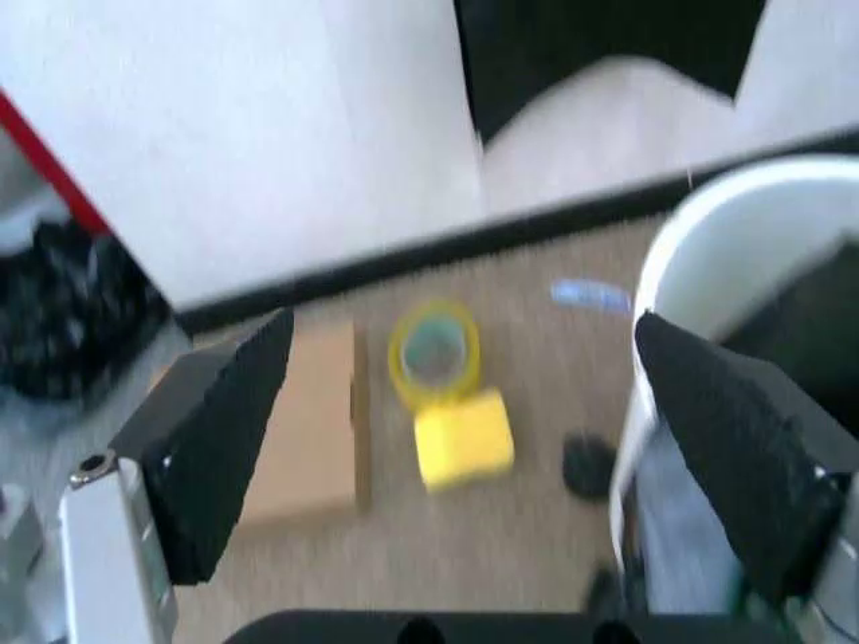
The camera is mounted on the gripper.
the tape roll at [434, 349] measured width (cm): 11.8
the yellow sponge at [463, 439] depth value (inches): 20.4
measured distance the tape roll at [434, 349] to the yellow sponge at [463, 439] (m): 0.116
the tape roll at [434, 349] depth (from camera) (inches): 23.6
